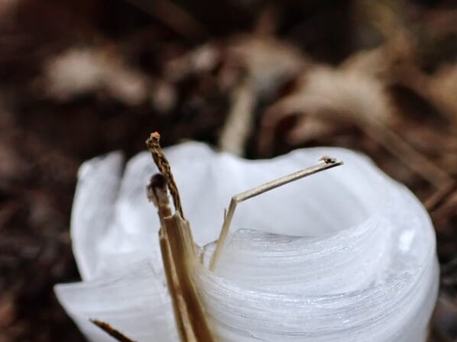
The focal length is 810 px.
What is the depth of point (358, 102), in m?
0.272
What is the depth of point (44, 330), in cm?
21.4
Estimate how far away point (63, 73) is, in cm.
30.7
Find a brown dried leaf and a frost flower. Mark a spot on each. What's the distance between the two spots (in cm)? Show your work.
Brown dried leaf: at (93, 76), depth ≈ 30.5 cm
Frost flower: at (266, 286), depth ≈ 14.5 cm
Difference across the image ≈ 10.3 cm
Depth difference = 30.5 - 14.5 = 16.0 cm
Straight-line distance = sqrt(difference across the image^2 + depth difference^2) = sqrt(10.3^2 + 16.0^2) = 19.0 cm
